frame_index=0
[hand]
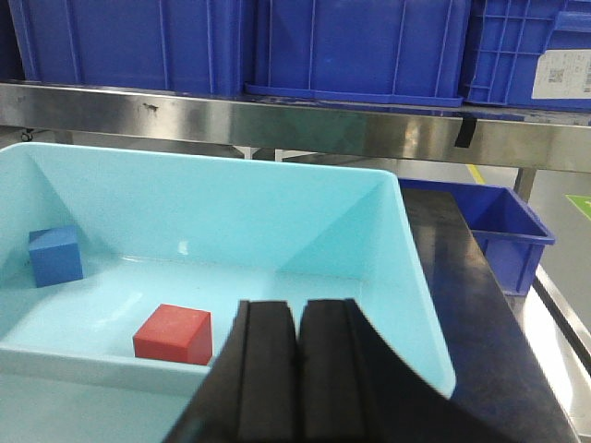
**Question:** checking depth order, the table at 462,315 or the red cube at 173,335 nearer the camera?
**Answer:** The red cube

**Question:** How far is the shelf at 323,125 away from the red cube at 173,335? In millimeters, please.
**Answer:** Around 373 millimetres

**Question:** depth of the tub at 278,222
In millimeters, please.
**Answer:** Around 383 millimetres

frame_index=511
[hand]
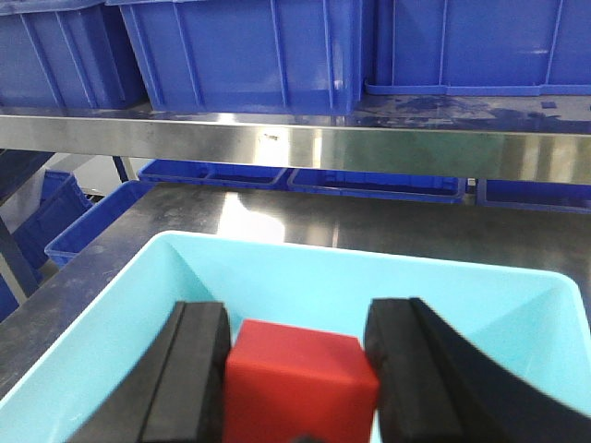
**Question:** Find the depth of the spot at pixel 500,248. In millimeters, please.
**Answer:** Around 484 millimetres

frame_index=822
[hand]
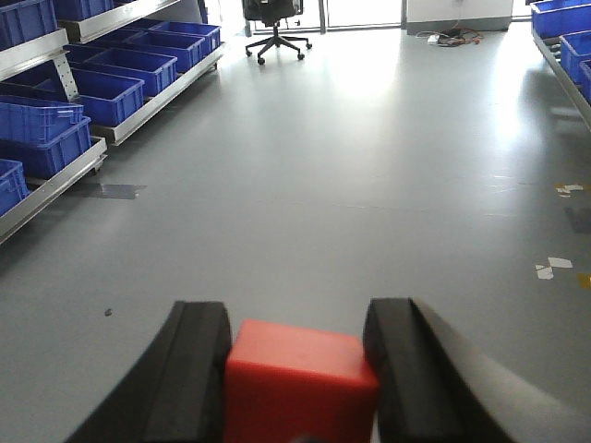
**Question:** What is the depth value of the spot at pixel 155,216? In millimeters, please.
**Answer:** Around 2108 millimetres

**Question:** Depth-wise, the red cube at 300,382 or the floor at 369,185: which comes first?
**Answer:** The red cube

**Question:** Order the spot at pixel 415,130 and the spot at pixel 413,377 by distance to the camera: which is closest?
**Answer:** The spot at pixel 413,377

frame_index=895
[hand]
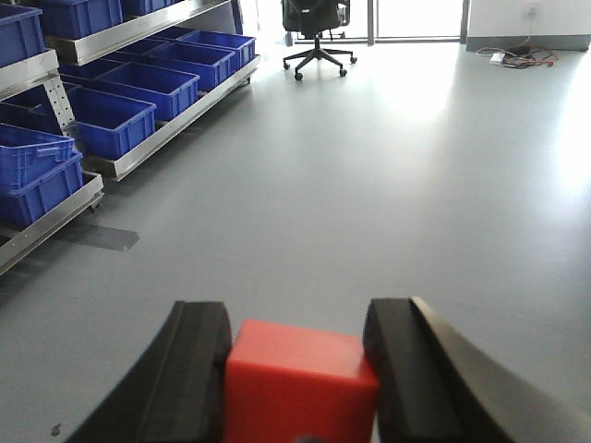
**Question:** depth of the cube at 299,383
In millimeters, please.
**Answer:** Around 96 millimetres

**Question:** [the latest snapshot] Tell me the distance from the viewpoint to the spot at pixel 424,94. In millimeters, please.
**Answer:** Around 3125 millimetres

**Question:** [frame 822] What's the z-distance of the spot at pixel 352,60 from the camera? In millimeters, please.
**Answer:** Around 3912 millimetres

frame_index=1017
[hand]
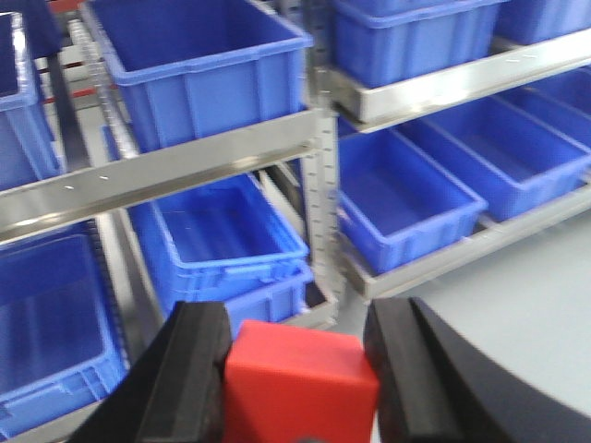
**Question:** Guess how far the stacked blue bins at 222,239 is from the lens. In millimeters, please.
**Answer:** Around 1339 millimetres

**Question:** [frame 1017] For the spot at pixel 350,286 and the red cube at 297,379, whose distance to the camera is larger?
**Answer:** The spot at pixel 350,286

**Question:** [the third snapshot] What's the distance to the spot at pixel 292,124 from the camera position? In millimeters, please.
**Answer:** Around 2876 millimetres

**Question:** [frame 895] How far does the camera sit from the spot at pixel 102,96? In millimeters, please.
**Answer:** Around 2400 millimetres

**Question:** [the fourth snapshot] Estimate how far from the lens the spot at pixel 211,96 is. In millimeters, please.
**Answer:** Around 2914 millimetres

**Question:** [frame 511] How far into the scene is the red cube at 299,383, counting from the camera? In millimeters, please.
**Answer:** Around 101 millimetres

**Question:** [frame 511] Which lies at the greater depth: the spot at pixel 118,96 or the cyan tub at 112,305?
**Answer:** The spot at pixel 118,96

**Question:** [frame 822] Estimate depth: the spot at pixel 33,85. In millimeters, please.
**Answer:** Around 2675 millimetres

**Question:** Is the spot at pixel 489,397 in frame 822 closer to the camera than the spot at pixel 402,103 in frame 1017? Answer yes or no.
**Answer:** Yes

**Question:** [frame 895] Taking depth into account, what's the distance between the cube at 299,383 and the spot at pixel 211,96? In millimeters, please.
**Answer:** Around 2960 millimetres

